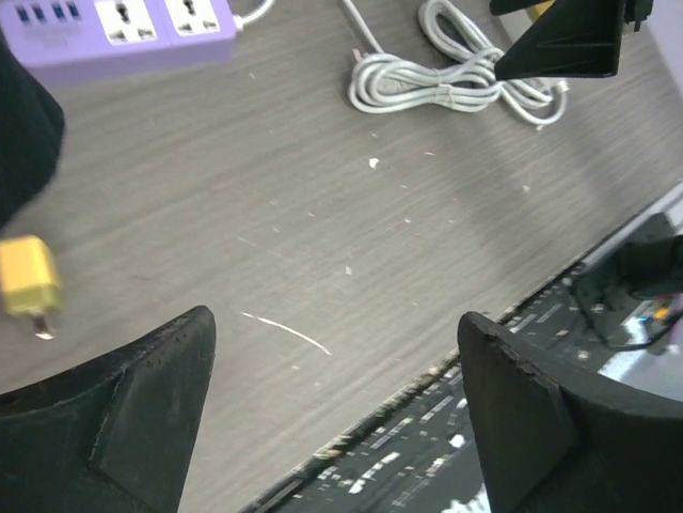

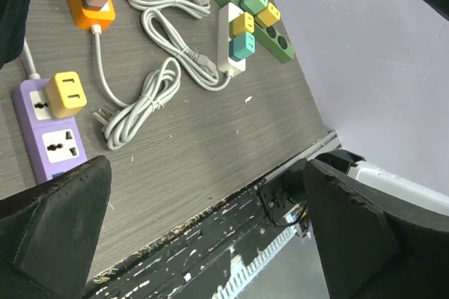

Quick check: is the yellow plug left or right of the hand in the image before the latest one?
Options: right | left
left
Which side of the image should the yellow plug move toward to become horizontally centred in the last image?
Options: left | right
right
